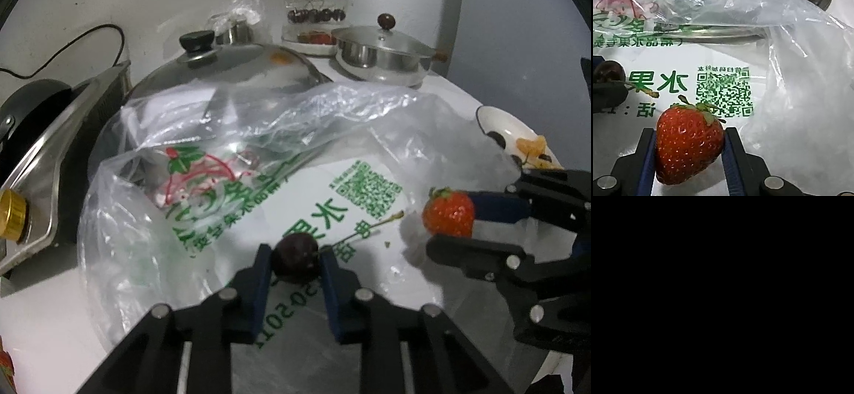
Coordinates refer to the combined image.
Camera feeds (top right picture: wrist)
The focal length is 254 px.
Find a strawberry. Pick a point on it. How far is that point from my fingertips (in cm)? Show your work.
Where the fingertips would meet: pixel (691, 137), depth ≈ 12.9 cm
Strawberry: pixel (688, 144), depth ≈ 10.4 cm
Ahead = object depth − fingertip depth = 10.4 − 12.9 = -2.5 cm
Right of the fingertips ≈ -0.2 cm
Down from the fingertips ≈ -0.4 cm
Total distance = √(ahead² + right² + down²) = √((-2.5)² + (-0.2)² + (-0.4)²) = 2.5 cm
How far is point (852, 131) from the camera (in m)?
0.104
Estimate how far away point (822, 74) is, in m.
0.135
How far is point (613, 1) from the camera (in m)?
0.227
